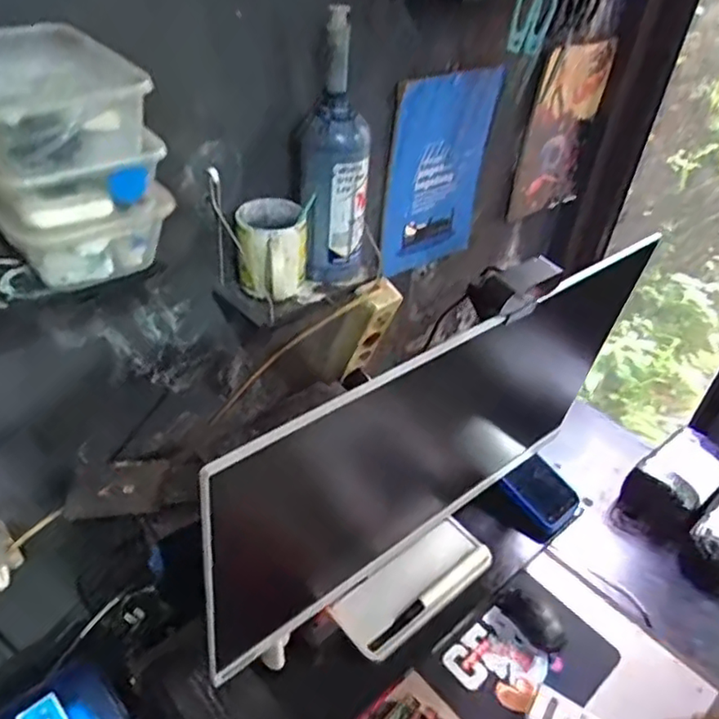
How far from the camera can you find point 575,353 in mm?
1162

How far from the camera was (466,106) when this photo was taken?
2.871ft

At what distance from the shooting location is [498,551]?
845 millimetres

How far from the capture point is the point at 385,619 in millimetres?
753

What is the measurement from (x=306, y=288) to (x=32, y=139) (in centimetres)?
39.8

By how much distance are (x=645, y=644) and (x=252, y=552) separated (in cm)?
57.0

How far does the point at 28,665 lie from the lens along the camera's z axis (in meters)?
0.93

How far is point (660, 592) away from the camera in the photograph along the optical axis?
1060 millimetres

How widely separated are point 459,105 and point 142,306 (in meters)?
0.51

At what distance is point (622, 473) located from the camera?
1.30m

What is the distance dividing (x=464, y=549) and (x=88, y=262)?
1.911 ft

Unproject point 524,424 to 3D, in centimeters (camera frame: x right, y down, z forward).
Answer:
(36.4, 14.3, 137.0)

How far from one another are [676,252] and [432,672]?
6.887 feet

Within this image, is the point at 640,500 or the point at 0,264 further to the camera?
the point at 640,500

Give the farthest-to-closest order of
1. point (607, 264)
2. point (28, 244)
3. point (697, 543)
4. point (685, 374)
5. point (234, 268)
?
point (685, 374) > point (697, 543) > point (234, 268) > point (607, 264) > point (28, 244)

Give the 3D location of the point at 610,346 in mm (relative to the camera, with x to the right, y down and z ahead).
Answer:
(741, -40, 1836)

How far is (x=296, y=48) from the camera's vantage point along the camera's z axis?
26.26 inches

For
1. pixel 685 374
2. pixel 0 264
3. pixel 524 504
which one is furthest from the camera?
pixel 685 374

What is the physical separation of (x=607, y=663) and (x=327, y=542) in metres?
0.42

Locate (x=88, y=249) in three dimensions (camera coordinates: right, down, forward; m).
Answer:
(-0.201, -0.082, 0.462)

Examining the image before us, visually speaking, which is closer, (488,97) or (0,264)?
(0,264)

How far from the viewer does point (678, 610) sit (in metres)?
1.04
